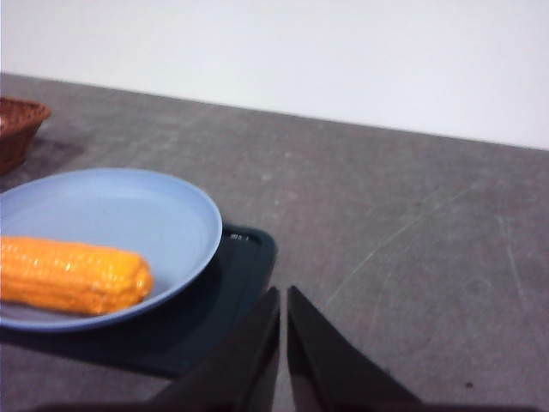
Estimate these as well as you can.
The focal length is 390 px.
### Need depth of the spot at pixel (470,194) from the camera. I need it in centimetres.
50.5

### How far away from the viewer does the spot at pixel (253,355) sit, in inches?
3.1

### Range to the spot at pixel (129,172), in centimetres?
39.6

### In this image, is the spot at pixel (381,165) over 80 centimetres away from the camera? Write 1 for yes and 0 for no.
0

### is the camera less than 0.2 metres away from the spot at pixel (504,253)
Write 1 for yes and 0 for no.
0

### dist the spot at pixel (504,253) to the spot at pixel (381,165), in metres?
0.214

